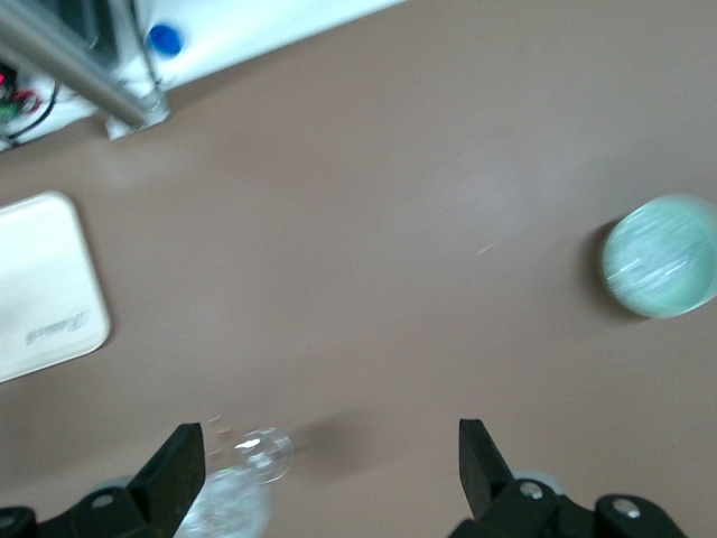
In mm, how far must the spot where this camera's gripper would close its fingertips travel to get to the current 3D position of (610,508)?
95

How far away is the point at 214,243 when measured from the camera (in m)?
0.586

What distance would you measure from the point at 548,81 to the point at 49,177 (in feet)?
2.274

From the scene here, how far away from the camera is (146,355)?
1.921 ft

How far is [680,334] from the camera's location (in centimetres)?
55.9

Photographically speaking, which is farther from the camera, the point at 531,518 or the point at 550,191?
the point at 550,191

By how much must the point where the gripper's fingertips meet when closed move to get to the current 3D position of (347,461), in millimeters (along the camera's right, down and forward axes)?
(-7, 193, 409)

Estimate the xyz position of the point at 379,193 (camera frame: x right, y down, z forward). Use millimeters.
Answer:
(24, -103, 579)

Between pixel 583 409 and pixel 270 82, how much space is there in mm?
603

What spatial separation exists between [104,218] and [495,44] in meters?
0.581

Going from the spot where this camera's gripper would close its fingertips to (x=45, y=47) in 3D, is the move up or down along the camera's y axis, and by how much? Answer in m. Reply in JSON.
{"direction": "up", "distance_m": 0.265}

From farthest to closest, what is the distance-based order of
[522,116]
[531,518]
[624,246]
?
[522,116] > [624,246] > [531,518]

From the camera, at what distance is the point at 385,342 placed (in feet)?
1.885

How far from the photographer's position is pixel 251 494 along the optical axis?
18.09 inches

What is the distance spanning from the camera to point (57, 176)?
0.595 metres

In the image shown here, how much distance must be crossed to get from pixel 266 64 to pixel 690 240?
59.0 centimetres

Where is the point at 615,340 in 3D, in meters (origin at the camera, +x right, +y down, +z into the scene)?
(0.333, 0.091, 0.562)

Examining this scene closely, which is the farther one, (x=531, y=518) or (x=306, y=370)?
(x=306, y=370)

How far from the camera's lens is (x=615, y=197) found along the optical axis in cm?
56.7

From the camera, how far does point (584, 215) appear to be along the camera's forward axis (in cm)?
56.8

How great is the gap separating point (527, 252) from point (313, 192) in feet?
0.967

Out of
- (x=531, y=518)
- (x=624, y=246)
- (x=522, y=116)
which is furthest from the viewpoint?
(x=522, y=116)

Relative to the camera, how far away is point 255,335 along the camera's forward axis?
581 millimetres

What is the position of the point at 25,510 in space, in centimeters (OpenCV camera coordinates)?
(-7.8, 5.6, 10.0)

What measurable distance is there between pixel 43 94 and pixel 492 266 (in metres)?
0.647

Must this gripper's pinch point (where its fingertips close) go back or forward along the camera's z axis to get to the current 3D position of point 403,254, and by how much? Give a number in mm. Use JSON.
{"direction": "forward", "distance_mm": 412}
